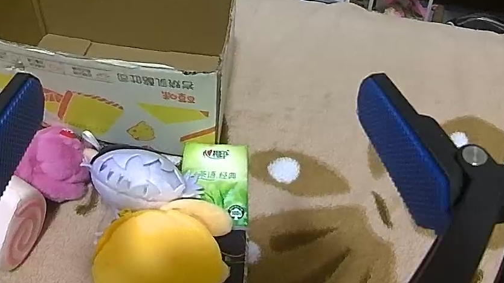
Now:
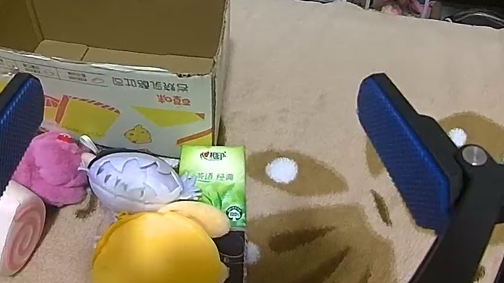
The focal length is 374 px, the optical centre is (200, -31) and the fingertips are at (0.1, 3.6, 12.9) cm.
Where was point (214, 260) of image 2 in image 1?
[216, 259]
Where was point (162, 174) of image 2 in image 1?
[165, 171]
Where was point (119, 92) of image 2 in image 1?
[124, 88]
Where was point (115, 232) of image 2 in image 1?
[117, 229]
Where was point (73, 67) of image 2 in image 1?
[78, 62]
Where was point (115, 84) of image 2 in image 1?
[119, 80]
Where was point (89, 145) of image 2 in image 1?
[91, 141]
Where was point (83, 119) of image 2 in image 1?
[87, 114]
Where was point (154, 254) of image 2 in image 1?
[155, 252]
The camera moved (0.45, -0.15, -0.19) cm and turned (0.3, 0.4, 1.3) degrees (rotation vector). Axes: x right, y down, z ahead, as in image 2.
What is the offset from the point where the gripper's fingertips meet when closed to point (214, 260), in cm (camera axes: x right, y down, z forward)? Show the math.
Match in image 1: (216, 259)
Lens distortion: too large to triangulate
Depth by eye ≈ 17.4 cm
Right of the camera ≈ 0.9 cm
Down from the camera ≈ 17.5 cm
Offset = (right, down, depth) - fingertips = (0.9, 17.5, 17.4) - (0.1, 3.6, 12.9) = (0.8, 13.9, 4.5) cm
Is that point where the fingertips would close? no
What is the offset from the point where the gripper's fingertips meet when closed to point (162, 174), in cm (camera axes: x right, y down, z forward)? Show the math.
Match in image 1: (165, 171)
Lens distortion: too large to triangulate
Depth by eye ≈ 22.6 cm
Right of the camera ≈ -2.6 cm
Down from the camera ≈ 13.9 cm
Offset = (right, down, depth) - fingertips = (-2.6, 13.9, 22.6) - (0.1, 3.6, 12.9) = (-2.7, 10.3, 9.7) cm
Is that point where the fingertips would close? no
